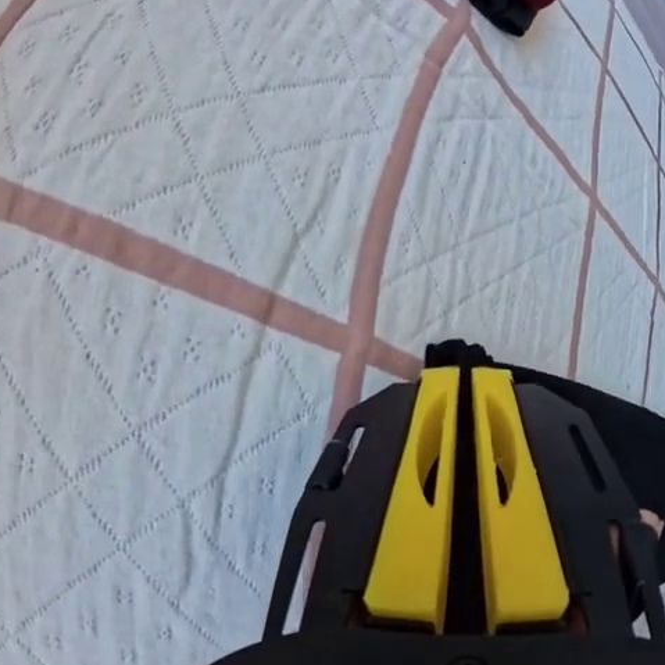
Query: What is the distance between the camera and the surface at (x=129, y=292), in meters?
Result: 0.125 m
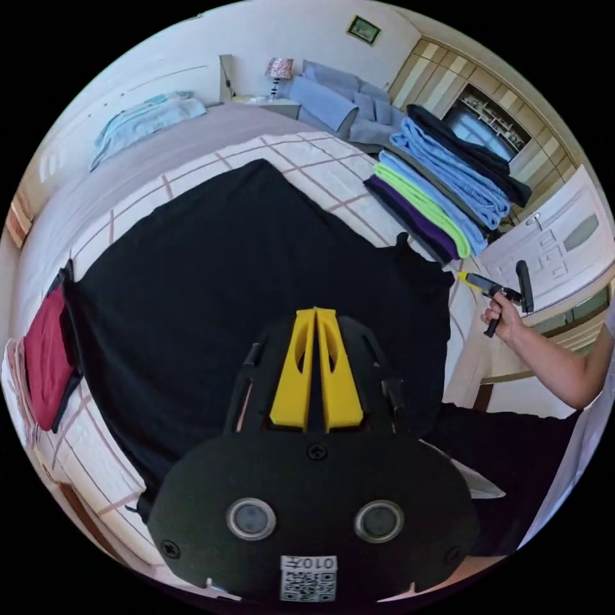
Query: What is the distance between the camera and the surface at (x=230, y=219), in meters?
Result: 0.340 m
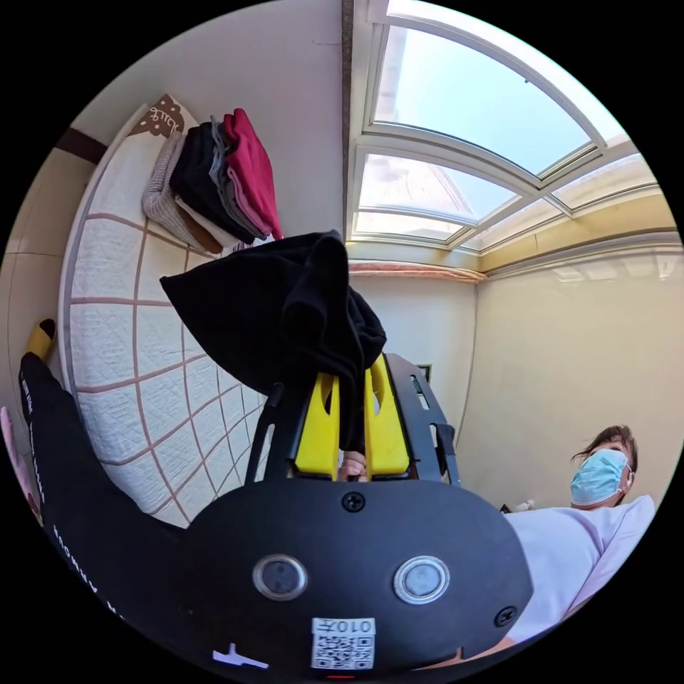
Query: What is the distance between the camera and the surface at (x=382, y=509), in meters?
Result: 0.043 m
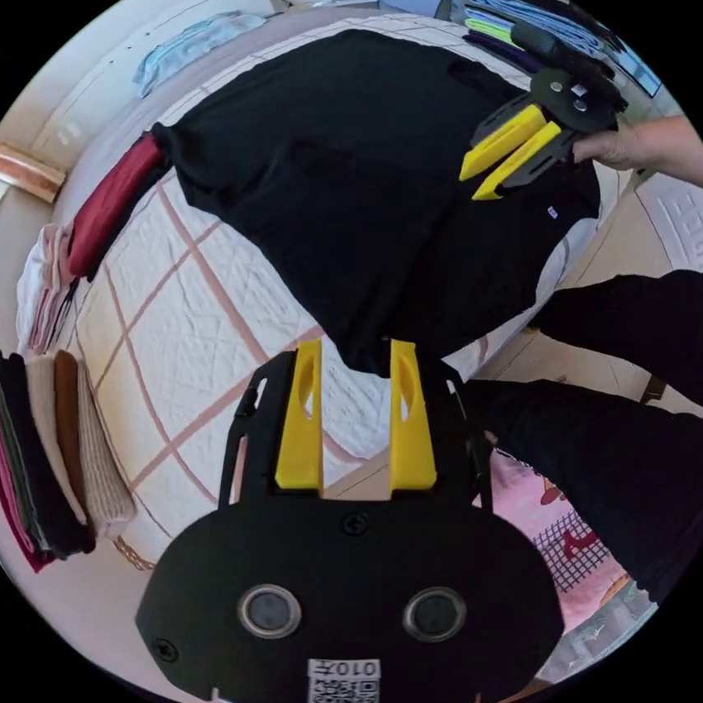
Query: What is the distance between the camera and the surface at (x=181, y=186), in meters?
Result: 0.245 m
